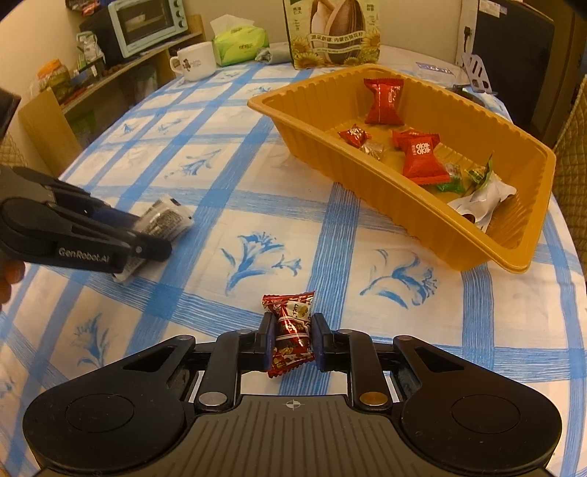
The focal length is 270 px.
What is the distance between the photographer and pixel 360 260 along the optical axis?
0.204 meters

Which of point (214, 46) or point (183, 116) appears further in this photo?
point (214, 46)

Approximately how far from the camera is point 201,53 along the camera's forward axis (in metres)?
0.468

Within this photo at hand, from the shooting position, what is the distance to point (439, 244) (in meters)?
0.183

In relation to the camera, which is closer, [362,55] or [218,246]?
[218,246]

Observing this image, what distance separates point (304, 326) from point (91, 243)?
122 mm

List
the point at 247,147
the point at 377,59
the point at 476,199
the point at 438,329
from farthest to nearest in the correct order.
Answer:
the point at 377,59
the point at 247,147
the point at 476,199
the point at 438,329

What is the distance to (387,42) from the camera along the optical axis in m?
0.870

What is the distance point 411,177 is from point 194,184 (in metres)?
0.223

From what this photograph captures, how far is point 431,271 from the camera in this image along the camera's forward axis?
191mm

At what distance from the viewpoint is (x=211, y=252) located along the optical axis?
0.221 meters

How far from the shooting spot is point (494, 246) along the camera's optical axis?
125 millimetres

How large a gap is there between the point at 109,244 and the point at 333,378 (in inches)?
6.07

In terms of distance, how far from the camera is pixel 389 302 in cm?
18.2

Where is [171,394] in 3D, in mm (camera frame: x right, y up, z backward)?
(-29, -34, -55)

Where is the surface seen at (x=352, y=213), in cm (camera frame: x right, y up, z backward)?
(5.0, 3.5, -23.1)

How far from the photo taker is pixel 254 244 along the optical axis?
0.221 m

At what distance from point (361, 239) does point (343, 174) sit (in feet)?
0.198

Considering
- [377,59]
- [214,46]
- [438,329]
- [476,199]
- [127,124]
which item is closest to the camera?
[438,329]

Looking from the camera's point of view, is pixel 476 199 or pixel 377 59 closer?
pixel 476 199

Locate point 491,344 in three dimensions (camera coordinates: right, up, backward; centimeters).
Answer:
(14.3, -6.5, -15.3)

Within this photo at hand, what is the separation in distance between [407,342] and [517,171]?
0.933ft

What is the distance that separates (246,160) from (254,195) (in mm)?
63
